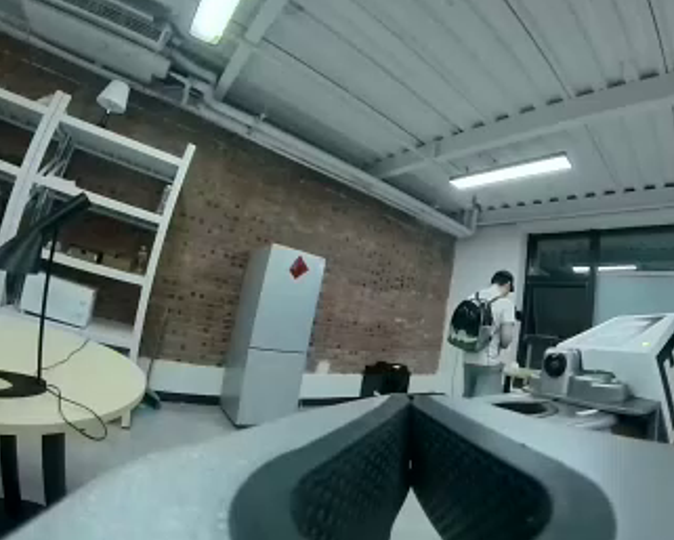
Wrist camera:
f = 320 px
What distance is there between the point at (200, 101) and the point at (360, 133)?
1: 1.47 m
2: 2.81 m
1: 1.47 m
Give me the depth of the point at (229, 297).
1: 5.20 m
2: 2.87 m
2: 2.87 m
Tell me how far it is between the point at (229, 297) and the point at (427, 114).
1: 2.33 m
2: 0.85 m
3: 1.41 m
1: 2.33 m
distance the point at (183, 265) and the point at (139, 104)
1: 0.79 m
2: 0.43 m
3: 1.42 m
3: 1.42 m
